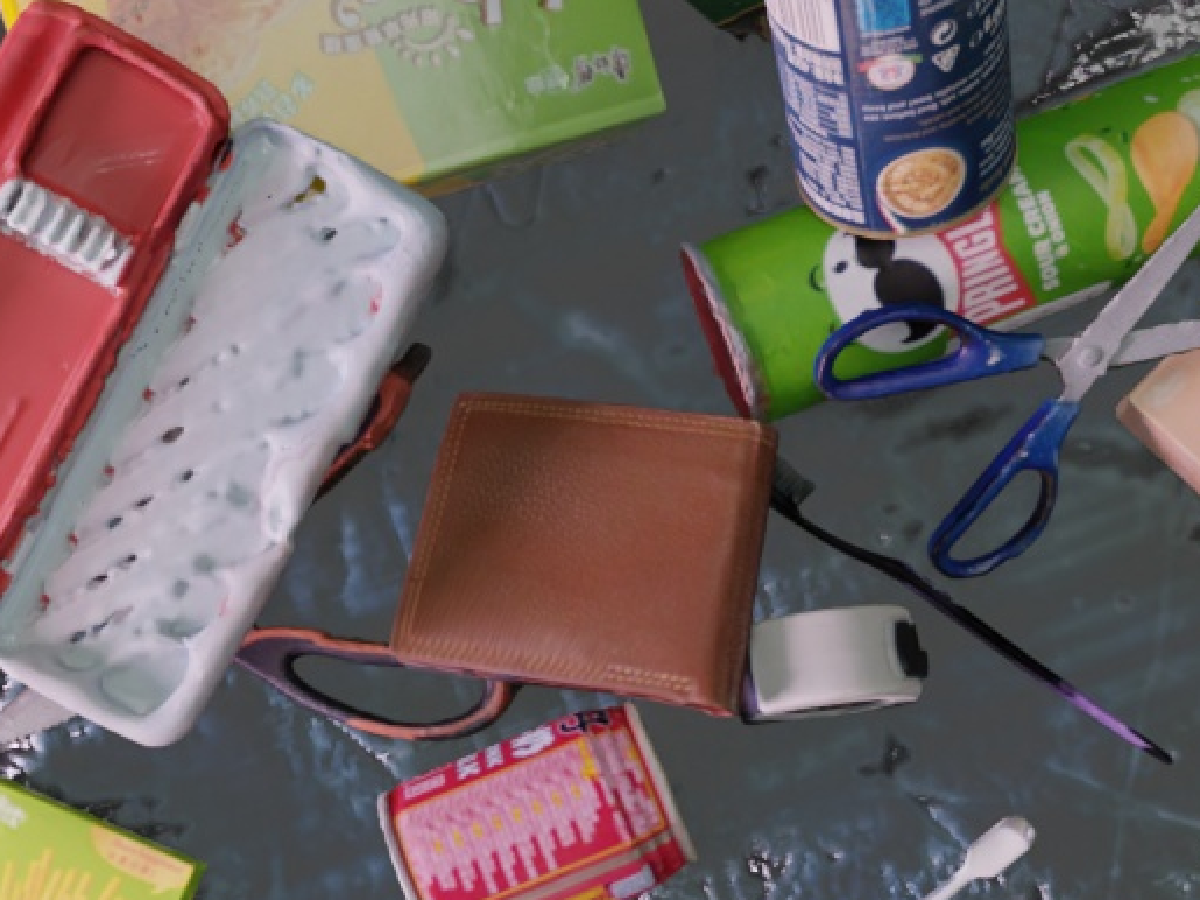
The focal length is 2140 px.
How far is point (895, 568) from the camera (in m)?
0.75
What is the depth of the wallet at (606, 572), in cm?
72.6
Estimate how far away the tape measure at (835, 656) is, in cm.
72.9
